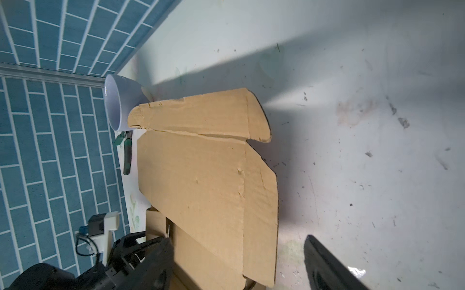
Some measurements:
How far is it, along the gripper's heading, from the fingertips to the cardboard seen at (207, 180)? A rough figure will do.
0.12 m
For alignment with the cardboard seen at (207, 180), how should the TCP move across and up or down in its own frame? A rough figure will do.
left by 0.04 m / down by 0.04 m
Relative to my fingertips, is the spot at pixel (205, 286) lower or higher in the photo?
lower
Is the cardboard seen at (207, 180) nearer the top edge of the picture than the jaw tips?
yes
